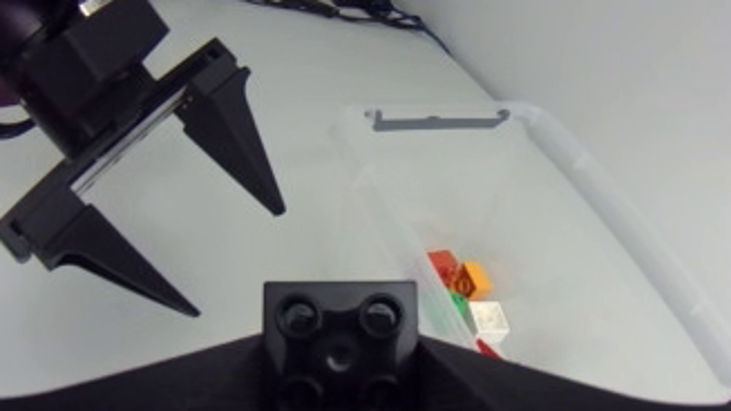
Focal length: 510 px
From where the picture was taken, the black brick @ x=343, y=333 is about 9.5 cm away.
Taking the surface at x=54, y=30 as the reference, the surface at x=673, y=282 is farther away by 8.9 cm.
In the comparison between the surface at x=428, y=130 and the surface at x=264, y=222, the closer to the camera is the surface at x=428, y=130.
